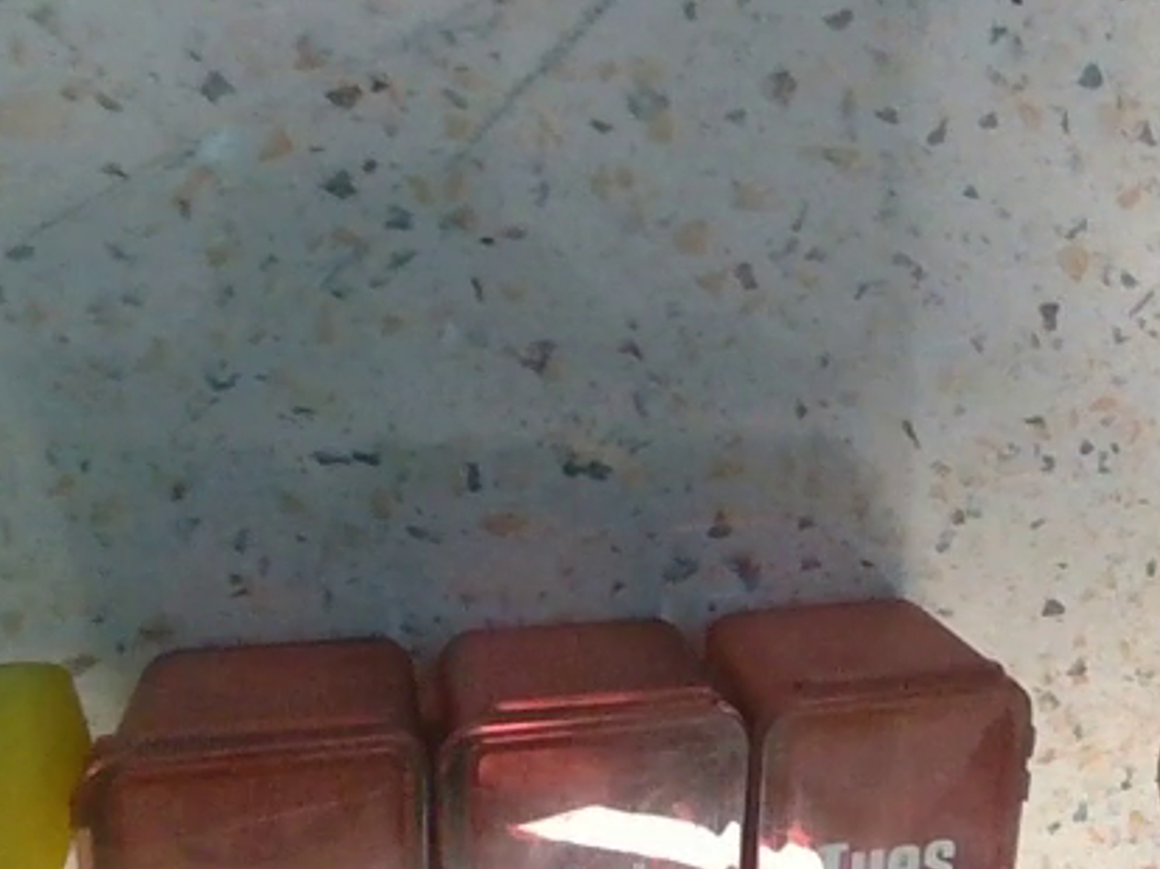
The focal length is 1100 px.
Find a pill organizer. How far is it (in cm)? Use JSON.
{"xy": [578, 822], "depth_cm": 9.1}
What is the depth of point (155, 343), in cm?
10.1
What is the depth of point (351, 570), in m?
0.109
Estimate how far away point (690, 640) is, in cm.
11.8
